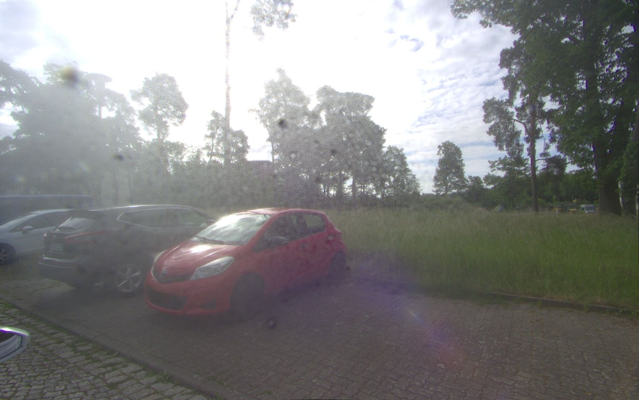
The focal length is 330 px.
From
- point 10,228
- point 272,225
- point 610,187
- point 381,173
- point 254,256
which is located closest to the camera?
point 254,256

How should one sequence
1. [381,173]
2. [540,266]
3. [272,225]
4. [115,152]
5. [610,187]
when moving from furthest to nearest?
[115,152] > [381,173] > [610,187] > [540,266] > [272,225]

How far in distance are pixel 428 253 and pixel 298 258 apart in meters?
3.06

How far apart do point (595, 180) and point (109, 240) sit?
27.7m

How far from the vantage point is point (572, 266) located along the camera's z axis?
19.2ft

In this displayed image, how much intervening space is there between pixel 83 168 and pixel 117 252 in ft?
147

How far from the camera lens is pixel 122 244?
5.60m

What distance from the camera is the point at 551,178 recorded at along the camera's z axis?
34.9 meters

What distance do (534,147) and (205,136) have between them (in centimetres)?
6132

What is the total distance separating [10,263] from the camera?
30.1ft

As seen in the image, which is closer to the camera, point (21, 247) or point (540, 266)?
point (540, 266)

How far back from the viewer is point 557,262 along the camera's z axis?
6207 millimetres

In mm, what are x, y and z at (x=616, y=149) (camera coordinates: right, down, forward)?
(19333, -3513, 21267)

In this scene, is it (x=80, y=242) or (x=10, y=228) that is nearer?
(x=80, y=242)

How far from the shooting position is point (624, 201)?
1904 centimetres

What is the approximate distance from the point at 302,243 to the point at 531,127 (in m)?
43.9

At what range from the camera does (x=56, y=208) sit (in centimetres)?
1051

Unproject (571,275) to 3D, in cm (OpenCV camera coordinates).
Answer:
(420, 112, 546)

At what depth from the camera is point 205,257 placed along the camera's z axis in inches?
173

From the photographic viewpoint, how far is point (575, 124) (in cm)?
2414

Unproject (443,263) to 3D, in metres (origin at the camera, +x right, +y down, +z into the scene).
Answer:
(2.46, 1.10, 6.53)

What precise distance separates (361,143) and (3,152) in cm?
4392

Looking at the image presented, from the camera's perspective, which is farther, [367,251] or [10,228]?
[10,228]
